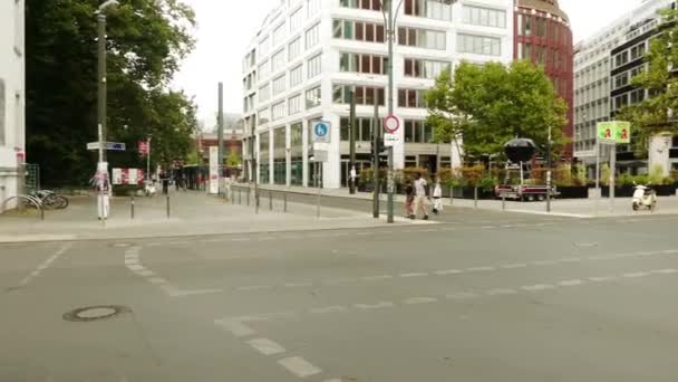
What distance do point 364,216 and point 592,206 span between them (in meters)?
12.6

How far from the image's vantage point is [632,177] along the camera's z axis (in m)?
39.5

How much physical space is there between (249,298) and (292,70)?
6419 cm

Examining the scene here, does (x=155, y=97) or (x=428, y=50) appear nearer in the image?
(x=155, y=97)

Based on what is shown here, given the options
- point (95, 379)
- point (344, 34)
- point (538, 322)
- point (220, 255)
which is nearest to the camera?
point (95, 379)

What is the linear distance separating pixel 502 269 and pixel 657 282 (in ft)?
7.21

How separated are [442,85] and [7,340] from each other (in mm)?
44663

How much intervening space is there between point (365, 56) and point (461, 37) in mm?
11860

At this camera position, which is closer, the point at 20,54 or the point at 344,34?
the point at 20,54

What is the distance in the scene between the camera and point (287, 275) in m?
9.27

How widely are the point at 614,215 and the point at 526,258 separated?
544 inches

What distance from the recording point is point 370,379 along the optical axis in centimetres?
455

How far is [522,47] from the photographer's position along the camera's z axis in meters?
78.1

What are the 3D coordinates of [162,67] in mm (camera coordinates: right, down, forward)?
(-10612, -7398, 36312)

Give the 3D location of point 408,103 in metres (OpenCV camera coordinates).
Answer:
(7.08, -8.90, 61.47)

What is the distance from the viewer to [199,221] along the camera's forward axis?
1973 centimetres

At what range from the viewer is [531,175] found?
114 ft

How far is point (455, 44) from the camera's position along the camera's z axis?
6431 cm

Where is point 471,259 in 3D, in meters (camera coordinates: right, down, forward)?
(2.37, 1.23, 10.84)

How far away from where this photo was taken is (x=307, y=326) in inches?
241

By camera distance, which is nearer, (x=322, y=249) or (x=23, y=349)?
(x=23, y=349)

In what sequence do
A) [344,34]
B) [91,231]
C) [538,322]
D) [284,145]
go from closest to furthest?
[538,322] → [91,231] → [344,34] → [284,145]

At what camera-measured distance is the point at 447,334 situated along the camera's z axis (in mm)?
5809
